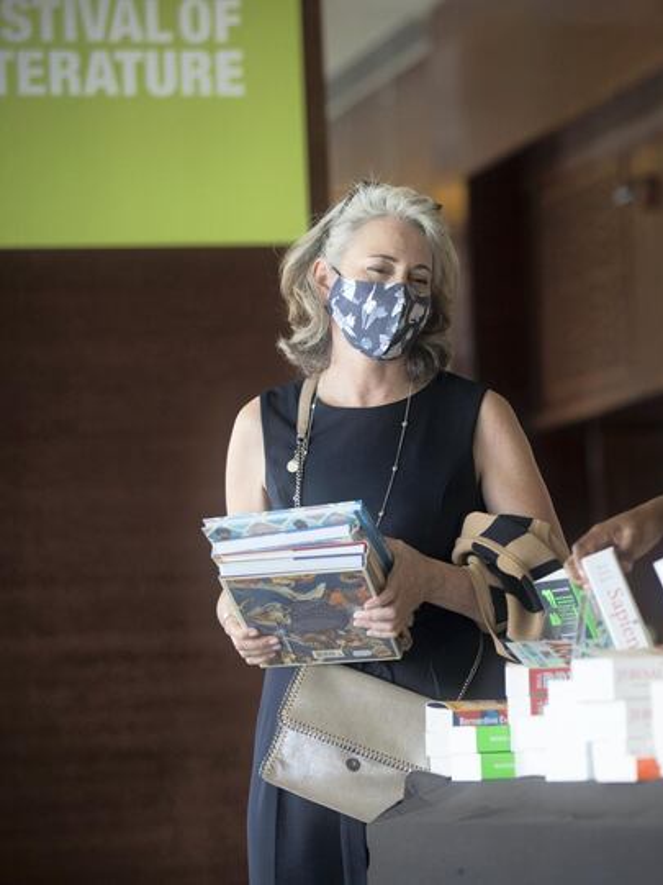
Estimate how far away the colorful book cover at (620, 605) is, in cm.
502.3
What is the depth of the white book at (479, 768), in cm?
506.3
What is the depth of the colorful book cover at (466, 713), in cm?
510.4
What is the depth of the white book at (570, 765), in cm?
488.3
